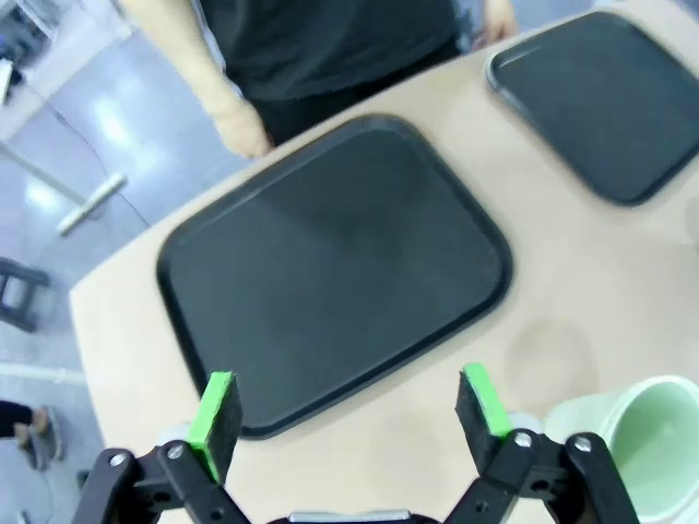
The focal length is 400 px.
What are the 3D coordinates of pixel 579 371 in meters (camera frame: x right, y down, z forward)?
(0.220, 0.097, 0.322)

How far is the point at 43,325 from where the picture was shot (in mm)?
1562

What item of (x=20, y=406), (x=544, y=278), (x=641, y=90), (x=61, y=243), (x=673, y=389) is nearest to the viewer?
(x=673, y=389)

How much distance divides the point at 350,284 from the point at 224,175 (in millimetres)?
1376

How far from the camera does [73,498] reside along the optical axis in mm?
1266

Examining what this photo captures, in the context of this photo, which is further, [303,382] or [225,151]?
[225,151]

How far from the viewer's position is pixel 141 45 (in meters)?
2.123

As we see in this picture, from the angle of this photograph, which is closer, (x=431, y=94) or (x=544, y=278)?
(x=544, y=278)

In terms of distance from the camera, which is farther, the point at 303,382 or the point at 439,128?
the point at 439,128

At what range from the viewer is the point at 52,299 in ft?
5.244

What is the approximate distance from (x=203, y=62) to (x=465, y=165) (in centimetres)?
38.6

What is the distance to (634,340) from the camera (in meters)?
0.318

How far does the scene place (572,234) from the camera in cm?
36.4

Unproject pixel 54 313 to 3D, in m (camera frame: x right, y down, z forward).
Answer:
(-1.457, 0.217, 1.570)

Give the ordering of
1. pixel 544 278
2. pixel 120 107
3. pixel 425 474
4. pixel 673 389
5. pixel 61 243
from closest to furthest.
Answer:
pixel 673 389 < pixel 425 474 < pixel 544 278 < pixel 61 243 < pixel 120 107

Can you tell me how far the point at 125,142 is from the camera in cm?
180.6

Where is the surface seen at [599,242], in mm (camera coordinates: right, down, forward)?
(263, -28, 355)

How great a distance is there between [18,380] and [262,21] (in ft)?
7.103

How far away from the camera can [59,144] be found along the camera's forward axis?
78.22 inches

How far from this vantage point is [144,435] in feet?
1.256

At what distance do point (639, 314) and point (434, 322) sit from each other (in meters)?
0.220

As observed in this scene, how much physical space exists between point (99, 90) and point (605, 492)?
289.7 centimetres

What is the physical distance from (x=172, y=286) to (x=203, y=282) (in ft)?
0.143
